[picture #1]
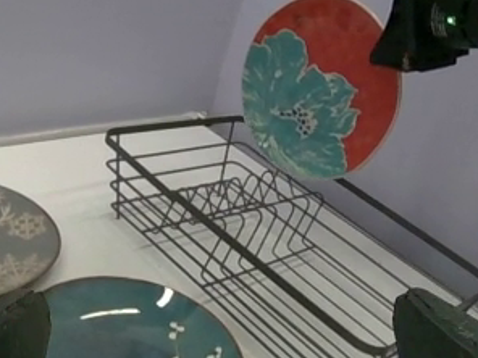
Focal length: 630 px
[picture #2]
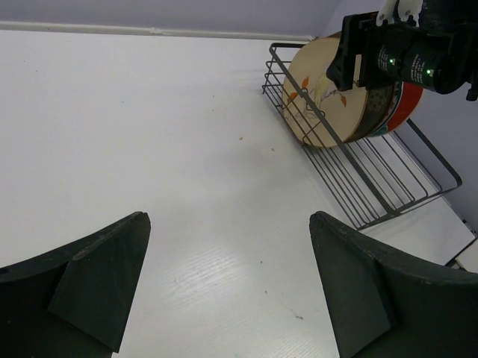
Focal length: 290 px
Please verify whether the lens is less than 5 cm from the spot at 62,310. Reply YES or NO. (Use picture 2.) NO
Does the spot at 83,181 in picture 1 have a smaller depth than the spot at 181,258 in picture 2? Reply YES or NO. NO
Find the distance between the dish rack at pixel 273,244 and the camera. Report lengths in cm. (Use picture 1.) roughly 83.8 cm
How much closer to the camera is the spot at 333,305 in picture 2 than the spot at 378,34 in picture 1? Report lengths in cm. 54.5 cm
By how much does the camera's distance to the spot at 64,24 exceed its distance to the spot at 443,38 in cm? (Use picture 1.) roughly 29.5 cm
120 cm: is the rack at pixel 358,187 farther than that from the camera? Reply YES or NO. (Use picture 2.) NO
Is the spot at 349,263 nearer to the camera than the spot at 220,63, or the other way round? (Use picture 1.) the spot at 349,263
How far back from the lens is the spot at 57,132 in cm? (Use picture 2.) roughly 42.5 cm
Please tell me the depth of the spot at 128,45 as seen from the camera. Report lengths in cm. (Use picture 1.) roughly 97.4 cm
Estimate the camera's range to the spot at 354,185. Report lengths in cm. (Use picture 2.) roughly 60.4 cm
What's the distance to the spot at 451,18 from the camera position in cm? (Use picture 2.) roughly 29.0 cm
